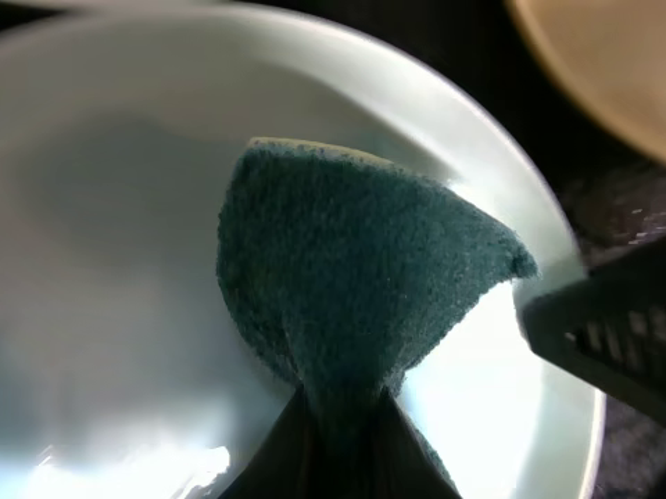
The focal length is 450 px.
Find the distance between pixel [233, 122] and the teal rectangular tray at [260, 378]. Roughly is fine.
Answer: Can't see any teal rectangular tray.
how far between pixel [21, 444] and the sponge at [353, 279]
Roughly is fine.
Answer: 8 centimetres.
